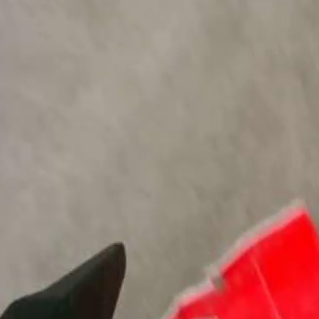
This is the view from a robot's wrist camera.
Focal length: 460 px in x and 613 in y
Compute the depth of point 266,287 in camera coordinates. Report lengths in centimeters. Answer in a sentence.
The estimated depth of point 266,287 from the camera is 23.8 cm.
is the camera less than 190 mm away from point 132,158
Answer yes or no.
no
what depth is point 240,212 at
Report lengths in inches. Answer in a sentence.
The distance between the lens and point 240,212 is 11.8 in.
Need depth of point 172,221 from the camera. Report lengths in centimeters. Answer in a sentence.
Point 172,221 lies at roughly 31.3 cm from the camera.
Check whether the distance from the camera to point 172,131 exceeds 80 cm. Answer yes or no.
no
